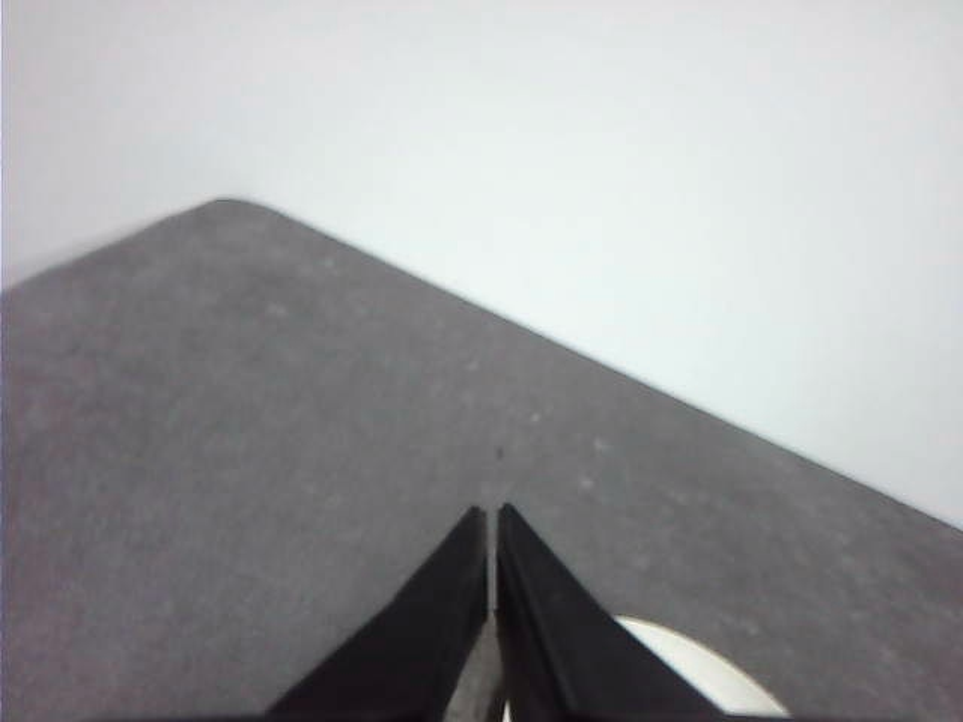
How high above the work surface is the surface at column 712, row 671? 0.019 meters
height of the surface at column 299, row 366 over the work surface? 0.000 meters
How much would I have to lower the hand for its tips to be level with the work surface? 0.196 meters
